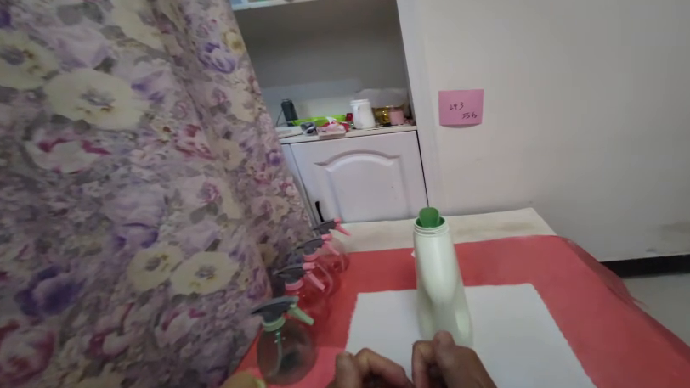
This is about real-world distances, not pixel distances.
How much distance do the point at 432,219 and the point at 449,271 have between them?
108 mm

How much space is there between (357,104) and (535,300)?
2.691 feet

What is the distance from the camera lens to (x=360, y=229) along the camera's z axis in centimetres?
93.9

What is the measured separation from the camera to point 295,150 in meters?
0.94

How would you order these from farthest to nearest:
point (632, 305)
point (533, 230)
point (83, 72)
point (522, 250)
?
point (533, 230), point (522, 250), point (632, 305), point (83, 72)

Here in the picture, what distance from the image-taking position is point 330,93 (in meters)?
1.16

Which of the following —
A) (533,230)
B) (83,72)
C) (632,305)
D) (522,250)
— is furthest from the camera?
(533,230)

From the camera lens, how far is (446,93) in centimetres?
73.7

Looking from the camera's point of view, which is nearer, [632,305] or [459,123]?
[632,305]

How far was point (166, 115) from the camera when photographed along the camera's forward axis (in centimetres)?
45.6

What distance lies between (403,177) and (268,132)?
0.46 m

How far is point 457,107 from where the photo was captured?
75.7cm

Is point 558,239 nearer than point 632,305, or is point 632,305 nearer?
point 632,305

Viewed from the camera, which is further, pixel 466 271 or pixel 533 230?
pixel 533 230

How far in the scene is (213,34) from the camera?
625mm

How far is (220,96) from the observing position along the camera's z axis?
0.68 metres

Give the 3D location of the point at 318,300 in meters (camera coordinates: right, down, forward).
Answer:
(-0.044, 0.267, 0.612)

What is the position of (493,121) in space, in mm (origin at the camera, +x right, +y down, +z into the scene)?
(457, -293, 756)

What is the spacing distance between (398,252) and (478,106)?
0.62 m

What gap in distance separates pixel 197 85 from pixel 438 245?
2.098 ft

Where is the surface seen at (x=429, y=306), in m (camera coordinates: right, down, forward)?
(0.134, 0.225, 0.451)

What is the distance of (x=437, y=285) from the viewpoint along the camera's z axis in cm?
43.1

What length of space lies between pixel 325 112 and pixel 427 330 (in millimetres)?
1043
